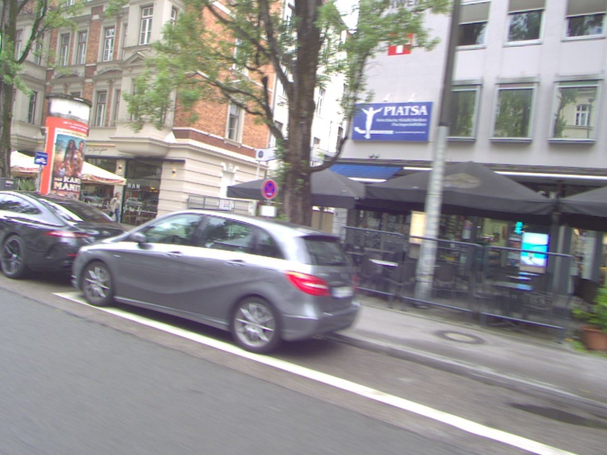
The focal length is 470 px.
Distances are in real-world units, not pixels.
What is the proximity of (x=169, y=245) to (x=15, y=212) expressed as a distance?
3897 millimetres

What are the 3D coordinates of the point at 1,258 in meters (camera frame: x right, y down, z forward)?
(-5.18, 0.52, 7.98)

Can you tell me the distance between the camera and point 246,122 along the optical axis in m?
26.7

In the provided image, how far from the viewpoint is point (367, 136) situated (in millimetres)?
17995

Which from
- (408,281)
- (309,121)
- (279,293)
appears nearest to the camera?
(279,293)

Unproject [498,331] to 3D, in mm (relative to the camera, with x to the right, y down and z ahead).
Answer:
(3341, 1723, 8248)

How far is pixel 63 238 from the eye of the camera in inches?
298

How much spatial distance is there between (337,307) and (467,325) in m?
3.83

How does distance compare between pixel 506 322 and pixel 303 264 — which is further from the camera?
pixel 506 322

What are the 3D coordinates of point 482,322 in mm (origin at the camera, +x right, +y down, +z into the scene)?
(3320, 1706, 8929)

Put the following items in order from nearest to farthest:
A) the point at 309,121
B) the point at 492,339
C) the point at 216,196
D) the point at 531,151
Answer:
the point at 492,339
the point at 309,121
the point at 531,151
the point at 216,196

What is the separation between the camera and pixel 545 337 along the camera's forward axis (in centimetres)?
835

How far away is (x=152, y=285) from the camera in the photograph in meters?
6.14

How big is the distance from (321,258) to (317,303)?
1.58 feet

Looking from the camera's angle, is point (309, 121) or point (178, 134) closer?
point (309, 121)

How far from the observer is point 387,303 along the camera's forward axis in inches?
392

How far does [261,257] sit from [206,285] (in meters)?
0.78

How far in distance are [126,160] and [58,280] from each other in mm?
18465

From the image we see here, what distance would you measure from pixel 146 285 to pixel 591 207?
26.3 feet

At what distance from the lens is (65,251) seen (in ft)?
24.4

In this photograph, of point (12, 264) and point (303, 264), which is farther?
point (12, 264)

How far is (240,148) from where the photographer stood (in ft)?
86.6

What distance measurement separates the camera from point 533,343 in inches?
304
